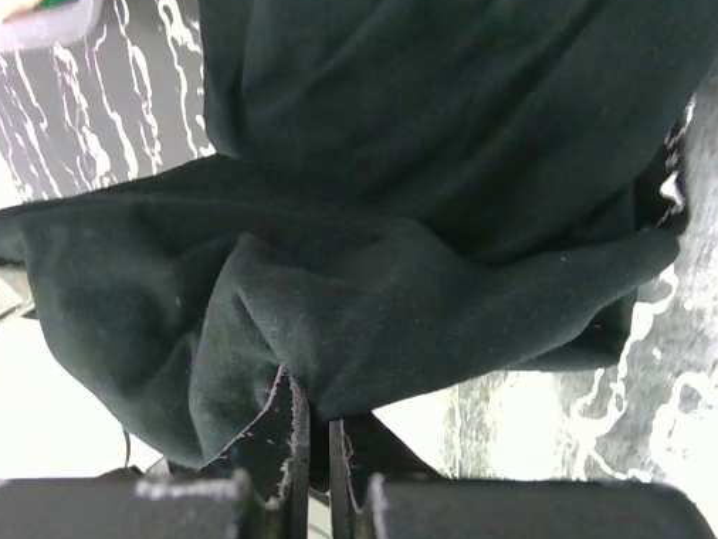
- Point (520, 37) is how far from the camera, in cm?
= 21
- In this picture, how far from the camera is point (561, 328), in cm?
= 17
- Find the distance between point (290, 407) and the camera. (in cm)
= 11
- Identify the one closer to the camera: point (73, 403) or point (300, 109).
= point (300, 109)
